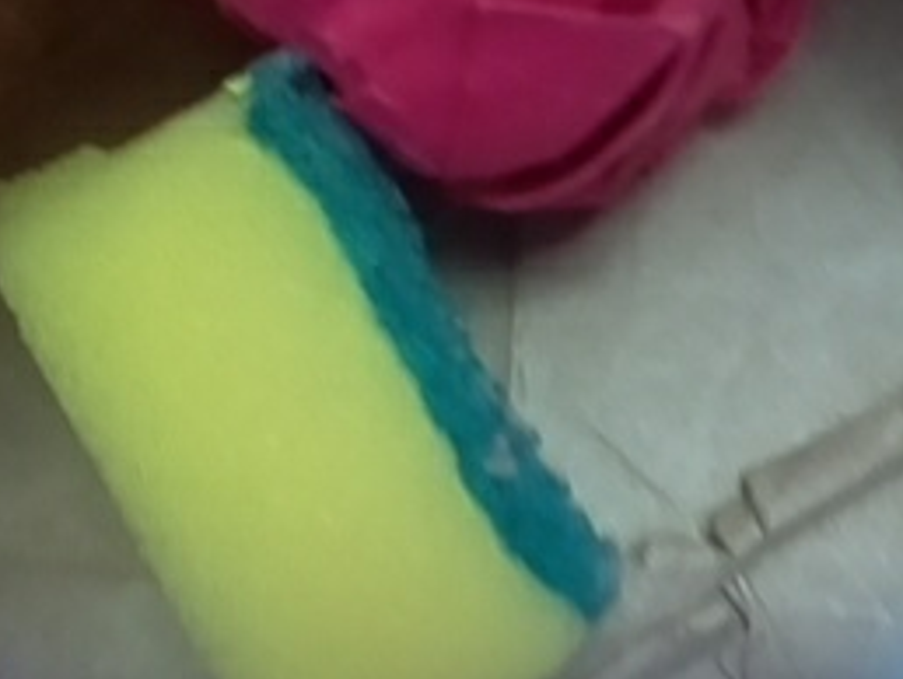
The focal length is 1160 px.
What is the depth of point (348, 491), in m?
0.082
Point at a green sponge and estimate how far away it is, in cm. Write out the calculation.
Pixel: (365, 544)
Edges: (127, 520), (456, 327)
Size in pixels = sqrt((456 - 127)^2 + (520 - 327)^2) = 381 px
True size: about 2.8 cm
Depth = focal length * true size / size in pixels = 1160 * 2.8 / 381 = 8.5 cm
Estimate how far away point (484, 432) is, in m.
0.084
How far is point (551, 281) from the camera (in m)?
0.112
